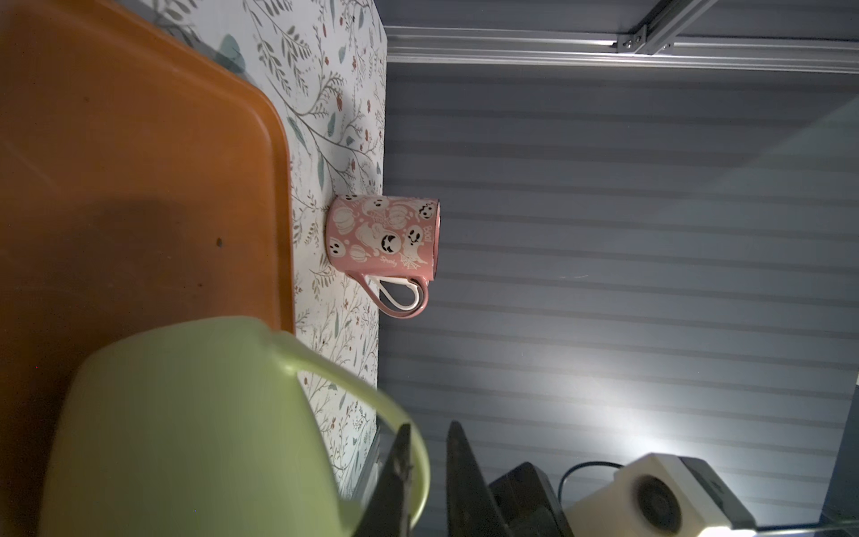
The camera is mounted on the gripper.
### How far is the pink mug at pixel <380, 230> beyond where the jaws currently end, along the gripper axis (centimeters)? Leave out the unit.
22.8

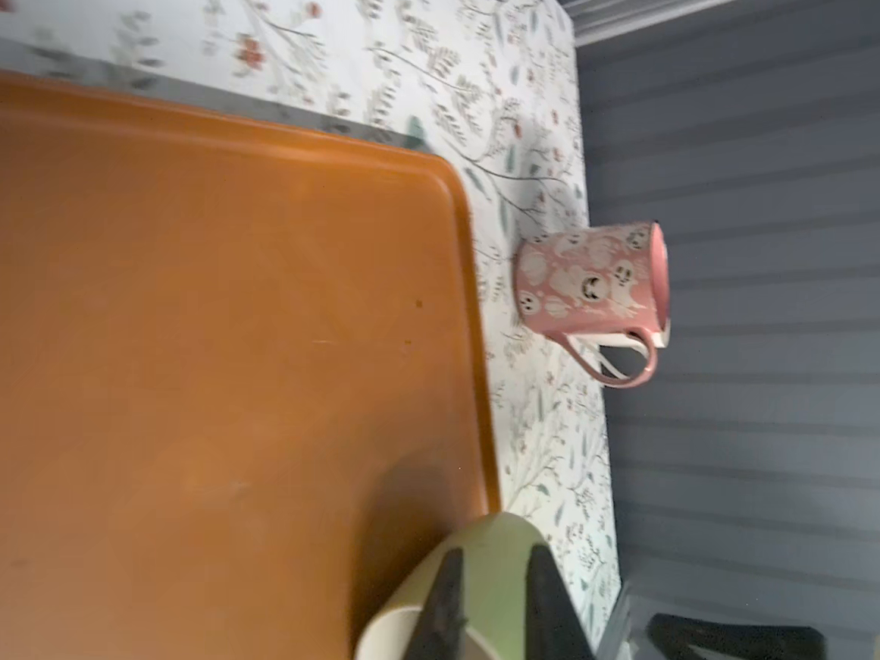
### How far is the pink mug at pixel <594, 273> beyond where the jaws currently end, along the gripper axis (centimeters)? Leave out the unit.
30.1

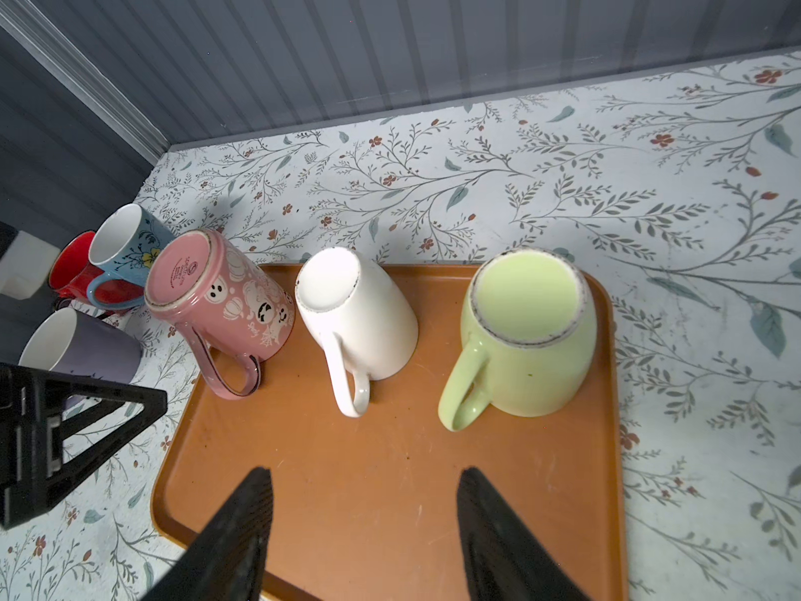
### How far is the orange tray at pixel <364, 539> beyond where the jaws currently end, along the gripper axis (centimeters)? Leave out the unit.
8.5

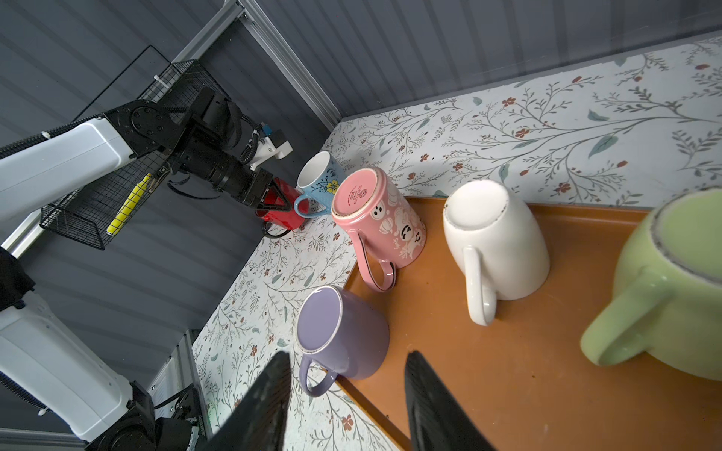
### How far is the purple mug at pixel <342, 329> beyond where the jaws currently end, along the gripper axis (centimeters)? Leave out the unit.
12.6

